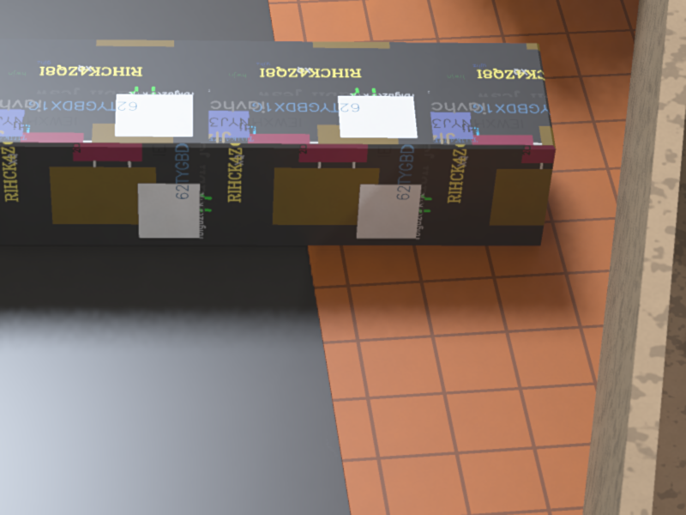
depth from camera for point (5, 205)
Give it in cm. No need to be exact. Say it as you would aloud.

Sixty-one centimetres

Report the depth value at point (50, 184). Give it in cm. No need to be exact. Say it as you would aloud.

Sixty centimetres

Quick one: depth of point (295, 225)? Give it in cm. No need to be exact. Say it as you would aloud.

Sixty-two centimetres

